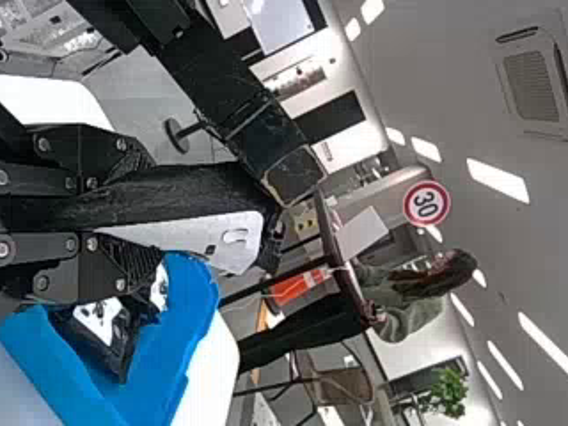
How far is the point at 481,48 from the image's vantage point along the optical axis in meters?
3.33

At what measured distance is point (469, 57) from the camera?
359.6 cm

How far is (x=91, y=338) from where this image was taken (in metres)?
0.39

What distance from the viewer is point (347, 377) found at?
2496mm

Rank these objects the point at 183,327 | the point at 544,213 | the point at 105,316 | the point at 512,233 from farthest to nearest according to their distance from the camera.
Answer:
1. the point at 512,233
2. the point at 544,213
3. the point at 183,327
4. the point at 105,316

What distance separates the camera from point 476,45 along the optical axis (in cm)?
339.3

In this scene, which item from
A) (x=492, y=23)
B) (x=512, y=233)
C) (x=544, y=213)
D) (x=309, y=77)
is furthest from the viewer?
(x=309, y=77)

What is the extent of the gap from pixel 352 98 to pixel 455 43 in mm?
3274

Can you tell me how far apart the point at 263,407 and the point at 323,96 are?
557.0 centimetres

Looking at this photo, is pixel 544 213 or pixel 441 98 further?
pixel 441 98

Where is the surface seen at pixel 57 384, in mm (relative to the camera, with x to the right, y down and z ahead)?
(-195, 148, 331)

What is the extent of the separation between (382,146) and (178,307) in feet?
22.86

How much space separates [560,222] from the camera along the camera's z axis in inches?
132.93

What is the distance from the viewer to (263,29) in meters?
6.59

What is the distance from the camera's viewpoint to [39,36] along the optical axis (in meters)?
1.76

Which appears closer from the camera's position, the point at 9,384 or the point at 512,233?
the point at 9,384

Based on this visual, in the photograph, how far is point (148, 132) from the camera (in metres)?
2.89

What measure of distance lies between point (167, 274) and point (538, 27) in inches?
120.26

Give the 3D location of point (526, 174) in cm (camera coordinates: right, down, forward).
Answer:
(225.8, -35.7, 354.3)

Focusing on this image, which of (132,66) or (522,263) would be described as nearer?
(132,66)

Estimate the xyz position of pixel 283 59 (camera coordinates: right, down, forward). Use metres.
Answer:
(-0.014, -2.714, 6.778)

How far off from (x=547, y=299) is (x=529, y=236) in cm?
81.0

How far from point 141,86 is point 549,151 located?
336.4 centimetres
